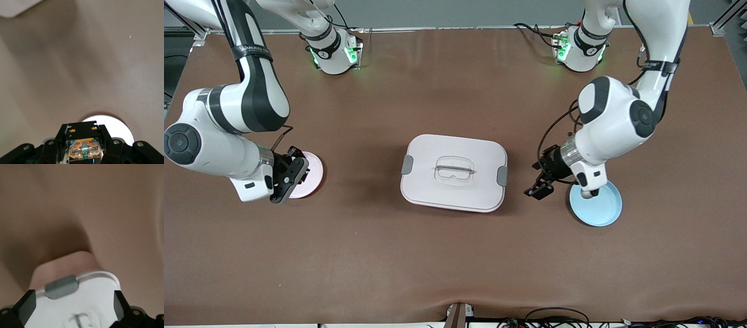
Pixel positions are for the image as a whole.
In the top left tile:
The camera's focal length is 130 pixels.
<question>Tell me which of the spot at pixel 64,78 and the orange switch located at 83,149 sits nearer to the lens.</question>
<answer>orange switch located at 83,149</answer>
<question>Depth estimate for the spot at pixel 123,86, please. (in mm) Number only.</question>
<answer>368</answer>
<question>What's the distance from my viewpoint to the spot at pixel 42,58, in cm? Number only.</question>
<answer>41.2</answer>
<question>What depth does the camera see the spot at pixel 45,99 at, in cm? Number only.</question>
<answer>43.2</answer>
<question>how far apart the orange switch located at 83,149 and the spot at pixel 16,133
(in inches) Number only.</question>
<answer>17.4</answer>
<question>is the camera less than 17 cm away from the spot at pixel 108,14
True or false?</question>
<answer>false</answer>
